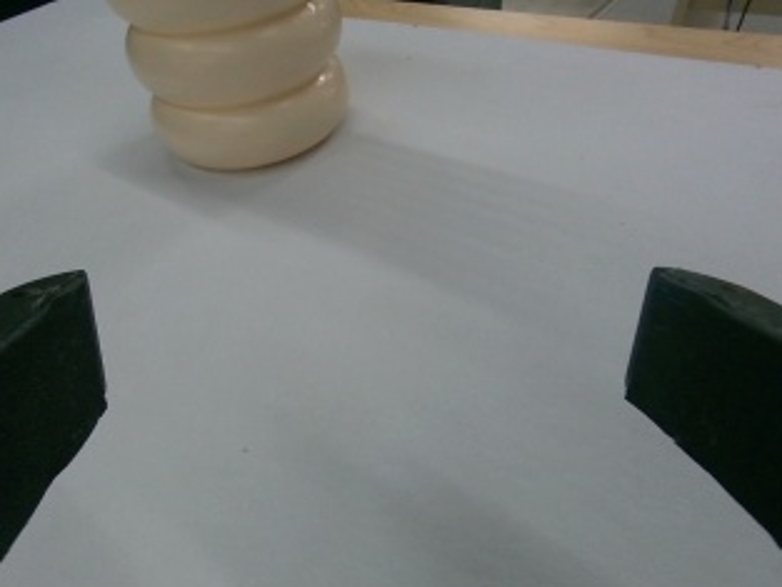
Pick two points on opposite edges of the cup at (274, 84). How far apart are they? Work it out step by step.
True span ≈ 9.4 cm
Endpoints: (146, 84), (346, 84)
Span in pixels = 346 - 146 = 200 px
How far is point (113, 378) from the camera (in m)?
0.184
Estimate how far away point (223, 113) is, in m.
0.246
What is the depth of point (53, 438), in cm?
7.6
